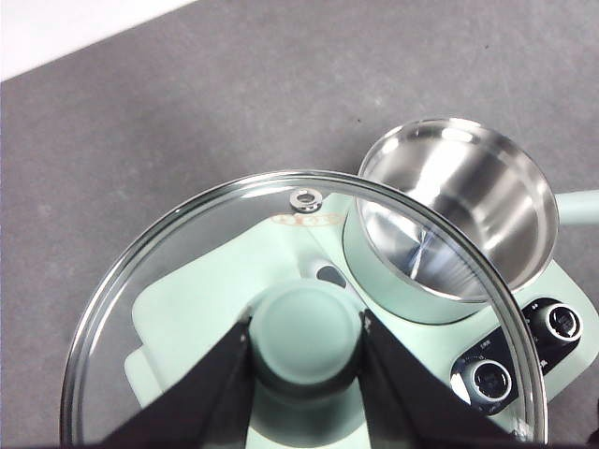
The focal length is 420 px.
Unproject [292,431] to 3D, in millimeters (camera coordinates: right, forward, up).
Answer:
(-4, 108, -52)

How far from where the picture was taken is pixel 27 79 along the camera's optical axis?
0.532 metres

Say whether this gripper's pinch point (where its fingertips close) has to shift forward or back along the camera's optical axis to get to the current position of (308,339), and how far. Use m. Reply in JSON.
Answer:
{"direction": "back", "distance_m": 0.018}

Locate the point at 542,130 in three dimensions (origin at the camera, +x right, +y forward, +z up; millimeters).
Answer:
(296, 536, 119)

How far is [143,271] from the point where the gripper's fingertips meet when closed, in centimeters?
7.1

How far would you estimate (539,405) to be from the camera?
139mm

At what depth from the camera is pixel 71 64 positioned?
1.788 ft

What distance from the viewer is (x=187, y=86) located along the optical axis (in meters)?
0.539

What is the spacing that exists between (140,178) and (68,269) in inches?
4.83

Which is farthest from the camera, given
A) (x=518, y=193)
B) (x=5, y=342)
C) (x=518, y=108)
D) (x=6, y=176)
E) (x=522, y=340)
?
(x=518, y=108)

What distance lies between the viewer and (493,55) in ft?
1.915

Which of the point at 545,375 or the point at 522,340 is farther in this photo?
the point at 545,375

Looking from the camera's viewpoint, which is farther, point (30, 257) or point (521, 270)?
point (30, 257)

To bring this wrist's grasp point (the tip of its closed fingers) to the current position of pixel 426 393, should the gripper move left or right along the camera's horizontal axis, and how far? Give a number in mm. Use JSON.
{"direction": "right", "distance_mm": 21}

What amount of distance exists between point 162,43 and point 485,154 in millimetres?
437

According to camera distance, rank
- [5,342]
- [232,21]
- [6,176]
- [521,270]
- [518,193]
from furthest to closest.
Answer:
1. [232,21]
2. [6,176]
3. [5,342]
4. [518,193]
5. [521,270]

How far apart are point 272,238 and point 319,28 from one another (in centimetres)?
35.8

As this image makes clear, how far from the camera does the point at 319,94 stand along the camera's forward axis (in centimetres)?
54.4

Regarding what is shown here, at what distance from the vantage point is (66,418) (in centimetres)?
13.3

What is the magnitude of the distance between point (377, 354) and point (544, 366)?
0.337 metres

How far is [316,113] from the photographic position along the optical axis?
1.744 feet

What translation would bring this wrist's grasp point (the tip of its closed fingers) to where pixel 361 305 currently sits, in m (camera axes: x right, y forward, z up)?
(0.015, -0.002, 0.007)

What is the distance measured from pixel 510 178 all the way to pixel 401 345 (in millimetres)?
308

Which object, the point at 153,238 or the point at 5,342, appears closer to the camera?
the point at 153,238

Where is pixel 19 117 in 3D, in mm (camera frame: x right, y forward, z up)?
(-343, 509, 129)

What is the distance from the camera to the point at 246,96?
53.7 centimetres

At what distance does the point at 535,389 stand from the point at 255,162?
1.323 feet
